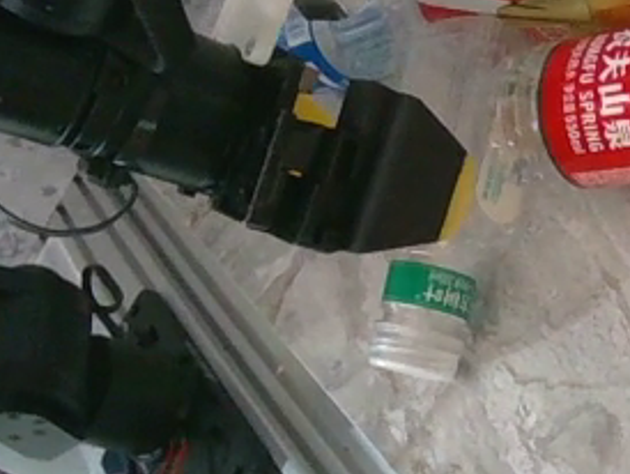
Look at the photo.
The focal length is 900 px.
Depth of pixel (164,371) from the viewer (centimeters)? 53.6
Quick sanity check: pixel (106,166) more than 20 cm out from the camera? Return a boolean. true
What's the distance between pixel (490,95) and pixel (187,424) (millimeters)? 278
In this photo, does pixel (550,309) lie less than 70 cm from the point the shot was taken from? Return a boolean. true
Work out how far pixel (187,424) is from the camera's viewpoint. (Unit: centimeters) 54.0
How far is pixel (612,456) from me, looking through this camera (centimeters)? 34.0
